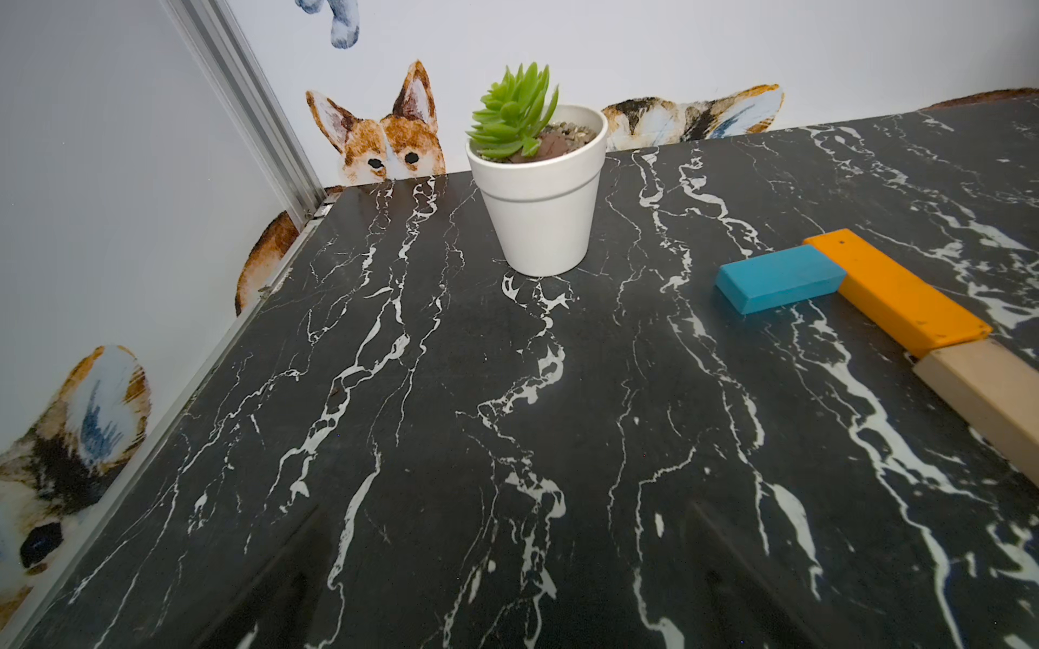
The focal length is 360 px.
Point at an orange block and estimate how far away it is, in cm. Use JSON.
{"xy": [911, 309], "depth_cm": 18.8}
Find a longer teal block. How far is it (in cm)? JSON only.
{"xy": [781, 278], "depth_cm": 21.6}
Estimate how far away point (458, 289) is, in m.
0.28
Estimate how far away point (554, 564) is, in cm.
15.2
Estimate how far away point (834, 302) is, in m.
0.22
